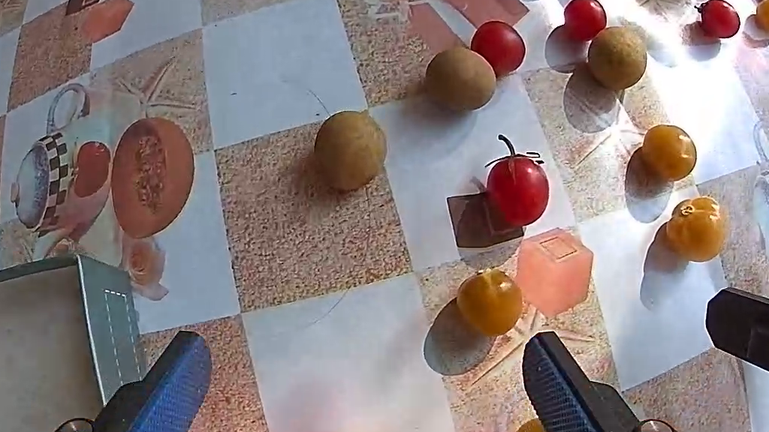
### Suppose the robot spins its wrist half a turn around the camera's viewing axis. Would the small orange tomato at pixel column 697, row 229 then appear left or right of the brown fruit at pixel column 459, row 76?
Left.

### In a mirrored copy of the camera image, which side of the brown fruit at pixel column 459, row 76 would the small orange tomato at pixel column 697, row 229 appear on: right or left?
Left.

